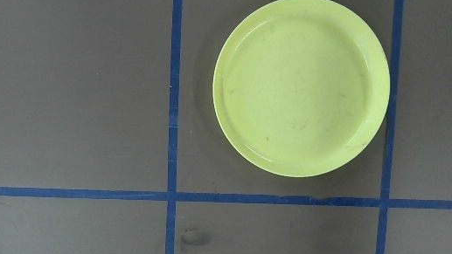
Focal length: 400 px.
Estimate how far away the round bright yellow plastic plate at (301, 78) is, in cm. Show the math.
Real size ≈ 18.3 cm
Edges: (213, 86), (389, 86)
Size in pixels = 389 − 213 = 176 px
Distance = focal length × real size / size in pixels = 400 × 18.3 / 176 = 41.6 cm
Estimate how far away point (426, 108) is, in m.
0.438
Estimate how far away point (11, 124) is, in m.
0.440
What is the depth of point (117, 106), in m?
0.438
